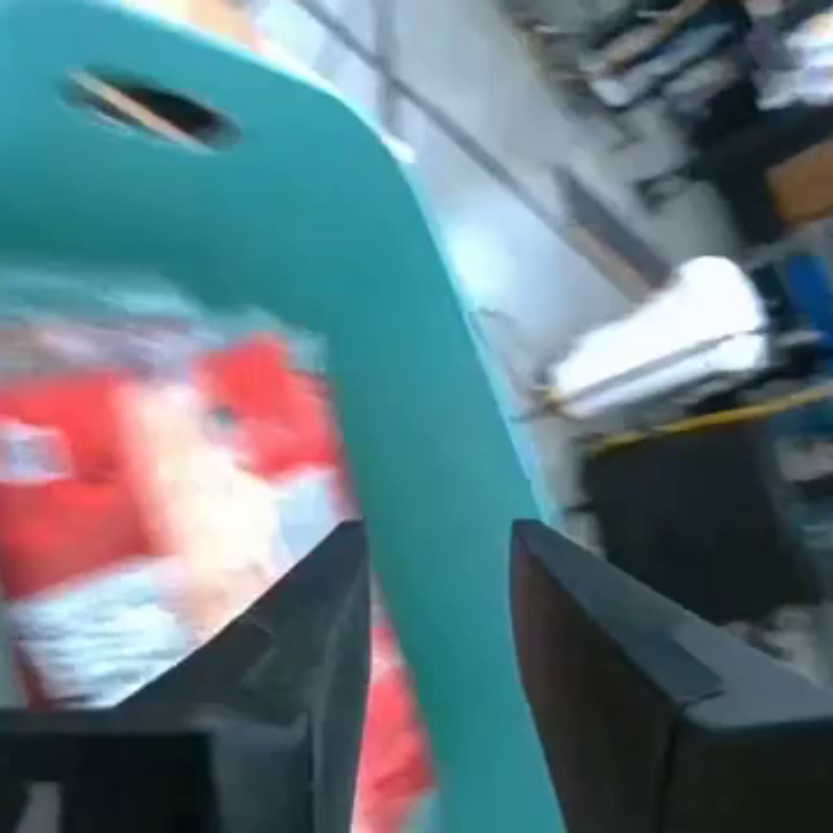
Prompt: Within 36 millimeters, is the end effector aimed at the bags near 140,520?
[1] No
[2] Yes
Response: 1

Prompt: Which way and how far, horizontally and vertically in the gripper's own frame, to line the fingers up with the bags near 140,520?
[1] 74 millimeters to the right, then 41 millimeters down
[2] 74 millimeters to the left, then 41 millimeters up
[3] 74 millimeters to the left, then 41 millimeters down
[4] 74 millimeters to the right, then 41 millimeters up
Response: 3

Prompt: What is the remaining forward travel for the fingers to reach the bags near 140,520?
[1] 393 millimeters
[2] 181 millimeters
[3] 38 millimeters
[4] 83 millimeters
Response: 4

